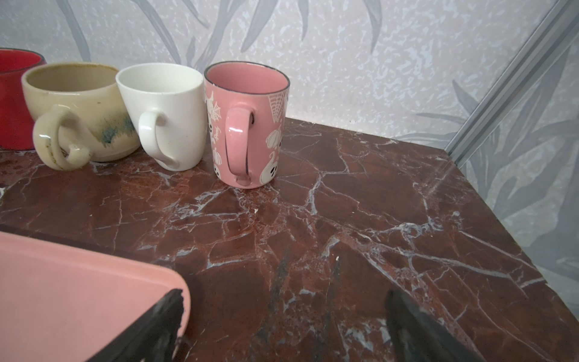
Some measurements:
Question: Please compare point 510,184 and the pink mug at 247,125 and say which is nearer to the camera.
Answer: The pink mug at 247,125

Question: Looking at this photo, what's the depth of point 42,315?
Answer: 5.6 inches

Question: With point 128,152 as zero, what's the depth of point 339,131?
Answer: 5.8 inches

Question: Which is closer to the camera if you compare point 438,204 and point 129,223?
Answer: Point 129,223

Question: How far from the camera would you say point 412,346 is?
Answer: 3.1 inches

